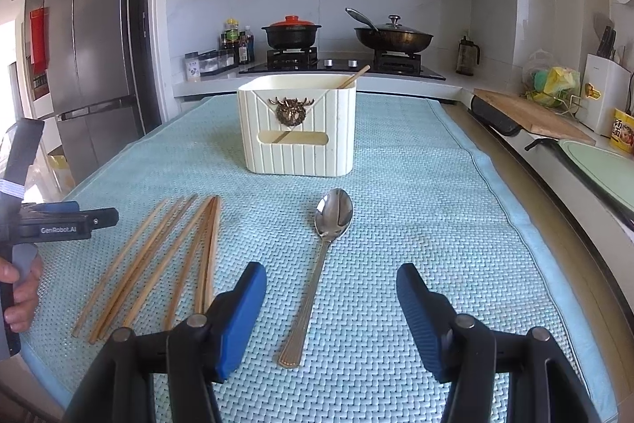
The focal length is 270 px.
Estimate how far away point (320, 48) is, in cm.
125.9
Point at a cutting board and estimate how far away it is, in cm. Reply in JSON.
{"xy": [530, 115], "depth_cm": 45.5}
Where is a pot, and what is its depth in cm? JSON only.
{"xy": [290, 33], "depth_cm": 94.1}
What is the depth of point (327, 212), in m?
0.289
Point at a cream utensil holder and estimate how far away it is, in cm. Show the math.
Location: (295, 119)
Edges: (240, 125), (354, 125)
Size in the image = 354 - 240 = 114 px
Physical size ≈ 15.5 cm
Depth = focal length · physical size / size in the image = 270 · 15.5 / 114 = 36.7 cm
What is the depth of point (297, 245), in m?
0.272
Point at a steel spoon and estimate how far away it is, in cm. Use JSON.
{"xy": [335, 210], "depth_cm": 29.0}
